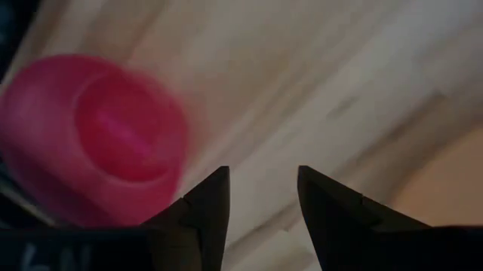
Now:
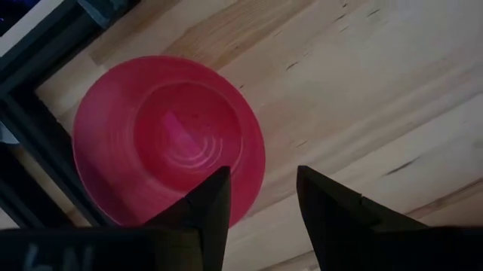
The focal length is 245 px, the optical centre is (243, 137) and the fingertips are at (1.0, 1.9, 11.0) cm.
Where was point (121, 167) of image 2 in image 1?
[75, 169]
